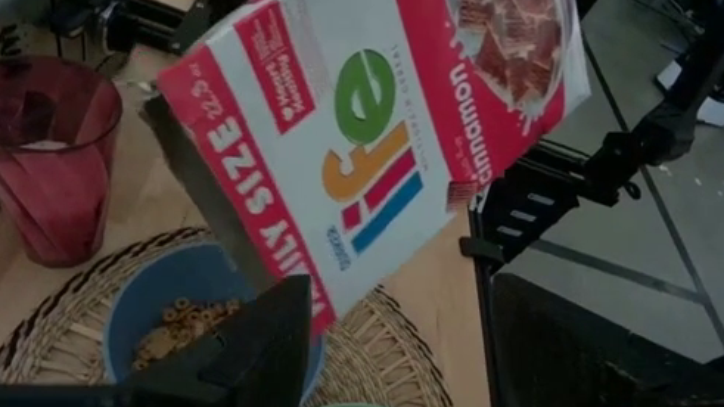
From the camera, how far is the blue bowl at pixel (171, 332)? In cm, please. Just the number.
36.7
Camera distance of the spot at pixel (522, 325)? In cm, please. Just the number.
8.9
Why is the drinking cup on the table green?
The cup on the table is actually red or pink, not green.
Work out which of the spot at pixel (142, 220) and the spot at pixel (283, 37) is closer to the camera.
spot at pixel (283, 37)
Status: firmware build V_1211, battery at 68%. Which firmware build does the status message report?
The status message reports firmware build V_1211.
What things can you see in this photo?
A cereal box, blue bowl with cereal, reddish cup, woven placemat, wooden table, black gripper fingers and robot parts.
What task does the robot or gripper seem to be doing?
It seems to be pouring cereal from a box into a bowl.
